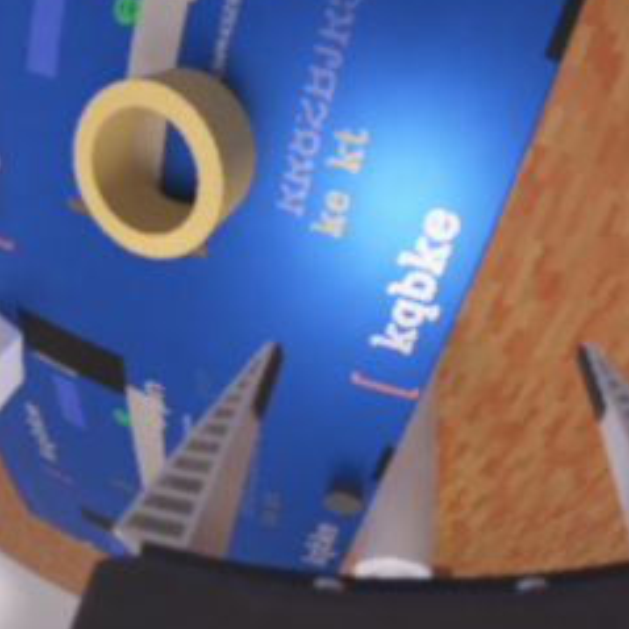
Q1. What is the depth separation between the spot at (419, 211) and the cylinder at (343, 496), the farther of the two?
A1. Around 0.148 metres.

Q2. What is the depth separation between the spot at (185, 243) and the spot at (572, 390), the farther of the two?
A2. Around 0.800 metres.

Q3. What is the depth separation between the spot at (240, 161) and the spot at (340, 390), the farther of the two?
A3. Around 0.111 metres.

Q4. I'd like the distance from the camera to the spot at (177, 396).
A4. Around 0.430 metres.

